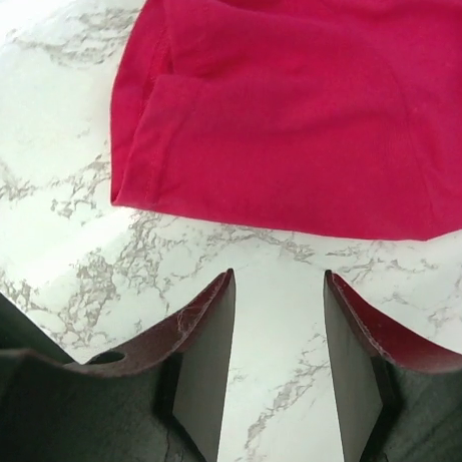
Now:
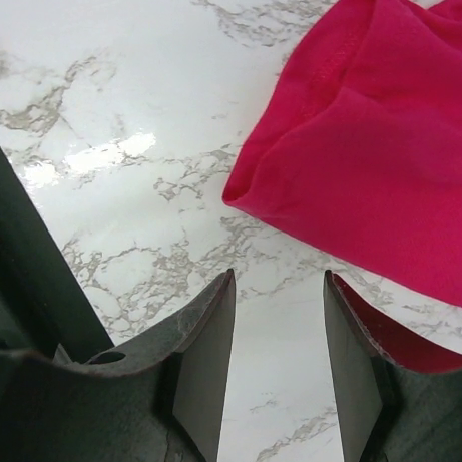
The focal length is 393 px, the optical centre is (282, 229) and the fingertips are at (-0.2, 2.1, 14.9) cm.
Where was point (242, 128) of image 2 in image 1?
[106, 138]
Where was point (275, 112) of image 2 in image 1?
[119, 115]
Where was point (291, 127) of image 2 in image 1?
[141, 123]
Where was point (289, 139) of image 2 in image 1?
[142, 134]
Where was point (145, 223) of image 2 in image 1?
[57, 242]
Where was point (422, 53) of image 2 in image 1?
[226, 24]
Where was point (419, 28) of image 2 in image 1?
[209, 4]
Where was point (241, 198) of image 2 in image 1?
[119, 195]
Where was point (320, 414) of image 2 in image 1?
[291, 378]
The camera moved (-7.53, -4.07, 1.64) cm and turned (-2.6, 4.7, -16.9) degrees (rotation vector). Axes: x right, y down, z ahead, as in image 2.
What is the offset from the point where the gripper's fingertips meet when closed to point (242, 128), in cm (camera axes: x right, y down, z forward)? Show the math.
Same point in image 1: (106, 138)
Lens distortion: small
With the camera's turn undone = (106, 138) rotated by (2.6, -4.7, 16.9) degrees = (102, 60)
Disparity in x = 102 - 242 = -140 px
Pixels from centre = 102 - 282 = -180 px
Depth = (focal length * move right - pixels from centre * move ahead) / disparity = (393 * (-7.53) - (-180) * 1.64) / (-140) = (-2959.29 - (-295.2)) / (-140) = -2664.09 / (-140) = 19.0 cm
Right of the camera = (x - centre x) * depth / focal length = (242 - 282) * 19.0 / 393 = -1.9 cm
Down from the camera = (y - centre y) * depth / focal length = (128 - 229) * 19.0 / 393 = -4.9 cm
From the fingertips = (right, down, depth) - fingertips = (-1.9, -4.9, 19.0) - (-0.2, 2.1, 14.9) = (-1.7, -7.0, 4.1) cm
Between the fingers? no
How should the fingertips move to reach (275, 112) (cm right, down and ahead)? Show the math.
Same point in image 1: (119, 115)
Lens distortion: small
With the camera's turn undone = (119, 115) rotated by (2.6, -4.7, 16.9) degrees = (123, 41)
Disparity in x = 123 - 275 = -152 px
Pixels from centre = 123 - 282 = -159 px
Depth = (focal length * move right - pixels from centre * move ahead) / disparity = (393 * (-7.53) - (-159) * 1.64) / (-152) = (-2959.29 - (-260.76)) / (-152) = -2698.53 / (-152) = 17.8 cm
Right of the camera = (x - centre x) * depth / focal length = (275 - 282) * 17.8 / 393 = -0.3 cm
Down from the camera = (y - centre y) * depth / focal length = (112 - 229) * 17.8 / 393 = -5.3 cm
From the fingertips = (right, down, depth) - fingertips = (-0.3, -5.3, 17.8) - (-0.2, 2.1, 14.9) = (-0.1, -7.4, 2.9) cm
Between the fingers? no
